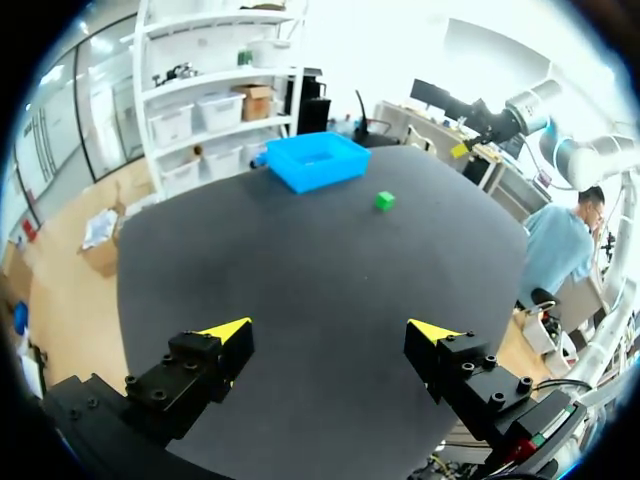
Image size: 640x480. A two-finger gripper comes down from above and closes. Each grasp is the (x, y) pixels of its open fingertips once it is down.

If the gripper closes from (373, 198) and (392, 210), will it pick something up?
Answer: Yes

